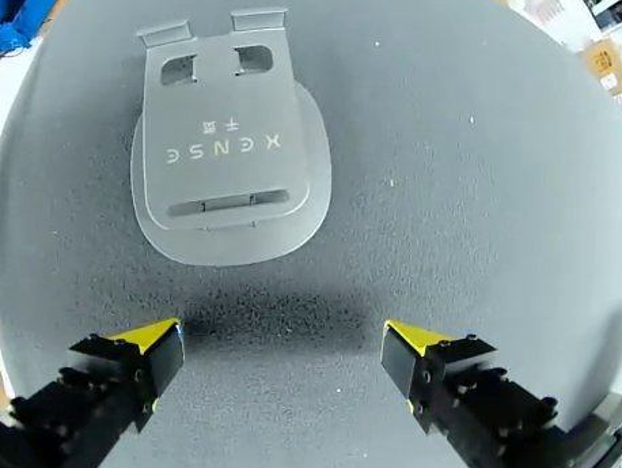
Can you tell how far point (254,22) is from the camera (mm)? 86 millimeters or so.
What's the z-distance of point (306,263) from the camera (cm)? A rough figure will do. Point (306,263) sits about 11 centimeters away.
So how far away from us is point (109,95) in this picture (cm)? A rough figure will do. Somewhere near 10 centimeters.
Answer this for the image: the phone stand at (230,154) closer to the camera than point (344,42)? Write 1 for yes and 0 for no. 1
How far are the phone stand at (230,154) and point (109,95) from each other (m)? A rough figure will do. Estimated: 0.08 meters.
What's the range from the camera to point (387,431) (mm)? Somewhere near 123 millimeters.
